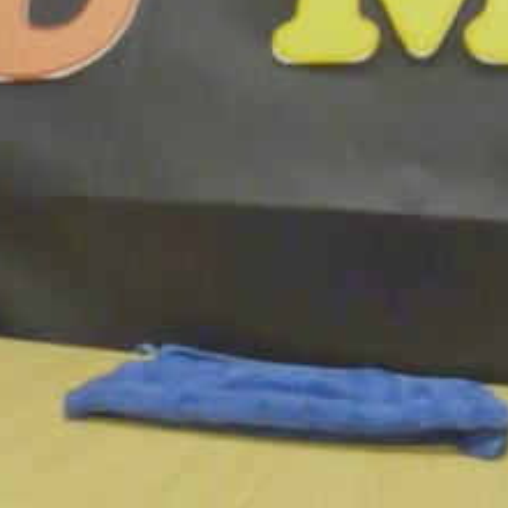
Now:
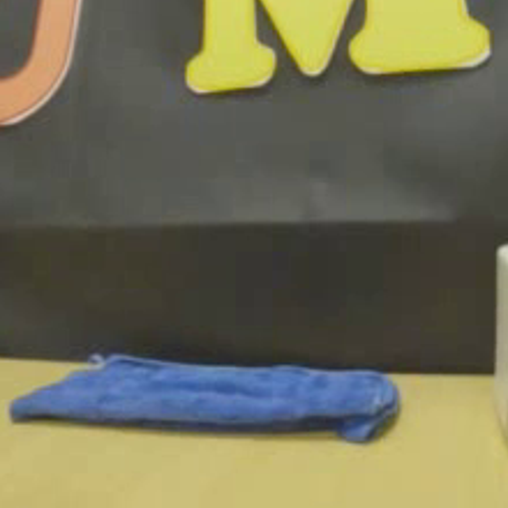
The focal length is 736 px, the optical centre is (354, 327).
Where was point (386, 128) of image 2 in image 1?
[497, 121]
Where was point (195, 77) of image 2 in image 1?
[283, 46]
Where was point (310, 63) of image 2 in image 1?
[419, 44]
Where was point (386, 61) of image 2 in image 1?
[505, 51]
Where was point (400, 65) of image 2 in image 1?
out of view
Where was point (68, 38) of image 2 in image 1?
out of view
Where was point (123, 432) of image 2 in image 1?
[206, 435]
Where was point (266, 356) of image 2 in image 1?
[338, 356]
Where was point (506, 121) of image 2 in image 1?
out of view
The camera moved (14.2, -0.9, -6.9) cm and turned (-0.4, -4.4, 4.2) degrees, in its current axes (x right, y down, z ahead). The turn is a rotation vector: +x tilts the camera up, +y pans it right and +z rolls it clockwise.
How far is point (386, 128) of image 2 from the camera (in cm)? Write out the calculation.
In image 1: (497, 121)
Lens distortion: too large to triangulate
Depth ≈ 73.5 cm
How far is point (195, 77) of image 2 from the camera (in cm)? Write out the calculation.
In image 1: (283, 46)
Lens distortion: too large to triangulate
Depth ≈ 80.4 cm
